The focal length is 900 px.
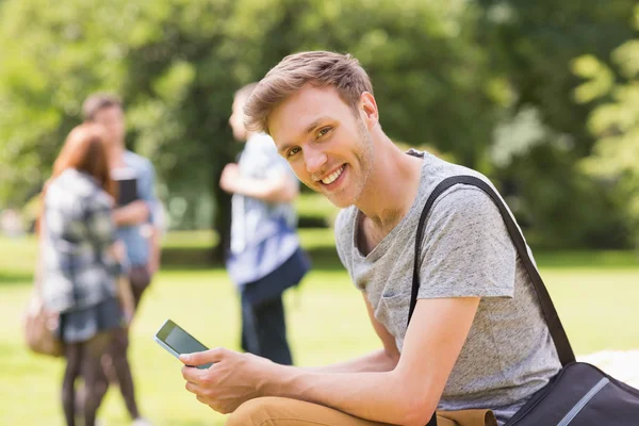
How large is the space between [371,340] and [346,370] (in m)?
7.66

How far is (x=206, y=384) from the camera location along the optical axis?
2373 mm

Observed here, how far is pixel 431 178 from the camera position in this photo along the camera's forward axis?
2469 mm

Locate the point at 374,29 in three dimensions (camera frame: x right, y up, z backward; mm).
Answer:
(1415, 4739, -23156)

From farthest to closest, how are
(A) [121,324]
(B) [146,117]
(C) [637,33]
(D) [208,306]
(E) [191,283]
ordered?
1. (C) [637,33]
2. (B) [146,117]
3. (E) [191,283]
4. (D) [208,306]
5. (A) [121,324]

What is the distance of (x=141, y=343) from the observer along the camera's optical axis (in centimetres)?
1030

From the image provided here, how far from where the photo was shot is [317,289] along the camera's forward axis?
17016 mm

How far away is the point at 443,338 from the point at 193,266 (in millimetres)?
21085

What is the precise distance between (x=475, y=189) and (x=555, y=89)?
29907mm

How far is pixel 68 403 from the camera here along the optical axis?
5.90 metres

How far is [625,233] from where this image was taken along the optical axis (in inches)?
1156

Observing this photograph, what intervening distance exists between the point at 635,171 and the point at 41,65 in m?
15.6

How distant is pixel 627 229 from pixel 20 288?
19.6 meters

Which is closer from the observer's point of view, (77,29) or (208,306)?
(208,306)

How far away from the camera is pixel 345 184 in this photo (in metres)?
2.48

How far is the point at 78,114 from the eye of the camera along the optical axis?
2333 cm

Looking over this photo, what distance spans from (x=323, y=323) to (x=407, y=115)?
12138mm

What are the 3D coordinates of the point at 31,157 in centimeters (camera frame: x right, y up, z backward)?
(-718, 139, -2238)

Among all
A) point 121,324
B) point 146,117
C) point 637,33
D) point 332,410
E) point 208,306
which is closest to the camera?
point 332,410

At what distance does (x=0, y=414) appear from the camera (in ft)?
21.8

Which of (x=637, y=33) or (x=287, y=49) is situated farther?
(x=637, y=33)

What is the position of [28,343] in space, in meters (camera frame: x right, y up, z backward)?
(-1.83, -0.82, -5.64)

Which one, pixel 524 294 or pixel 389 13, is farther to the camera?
pixel 389 13
